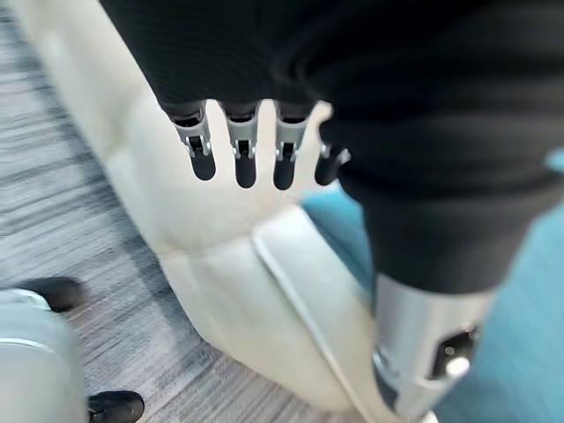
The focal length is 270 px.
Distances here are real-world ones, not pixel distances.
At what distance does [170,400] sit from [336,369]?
0.451 meters

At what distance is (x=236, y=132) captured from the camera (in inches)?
5.86

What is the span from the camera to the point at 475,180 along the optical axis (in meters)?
0.044

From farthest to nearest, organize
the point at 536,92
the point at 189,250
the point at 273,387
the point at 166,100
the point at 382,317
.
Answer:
the point at 273,387
the point at 189,250
the point at 166,100
the point at 382,317
the point at 536,92

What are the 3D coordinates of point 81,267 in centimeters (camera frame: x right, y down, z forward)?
(-37.9, 7.3, 51.3)

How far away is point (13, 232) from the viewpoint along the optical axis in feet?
1.530

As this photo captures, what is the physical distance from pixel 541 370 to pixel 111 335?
0.616 metres

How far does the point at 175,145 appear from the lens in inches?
11.56

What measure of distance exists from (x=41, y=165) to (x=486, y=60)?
2.192 ft

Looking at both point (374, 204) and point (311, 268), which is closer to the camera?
point (374, 204)

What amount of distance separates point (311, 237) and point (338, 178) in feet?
0.750

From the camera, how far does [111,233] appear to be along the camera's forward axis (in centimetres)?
54.7

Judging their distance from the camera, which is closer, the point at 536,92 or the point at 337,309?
the point at 536,92

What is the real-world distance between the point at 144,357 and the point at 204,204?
0.419 metres

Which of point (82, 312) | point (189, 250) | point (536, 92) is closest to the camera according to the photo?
point (536, 92)

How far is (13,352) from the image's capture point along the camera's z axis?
0.616 feet

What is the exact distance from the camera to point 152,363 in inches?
21.98

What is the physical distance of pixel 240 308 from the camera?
0.356 m

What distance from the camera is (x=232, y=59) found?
63mm

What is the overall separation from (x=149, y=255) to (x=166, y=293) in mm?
89

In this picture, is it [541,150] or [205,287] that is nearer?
[541,150]

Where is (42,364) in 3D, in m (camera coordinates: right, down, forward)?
(-0.174, 0.097, 0.197)

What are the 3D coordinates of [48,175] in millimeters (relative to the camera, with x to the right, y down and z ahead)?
(-434, -95, 506)
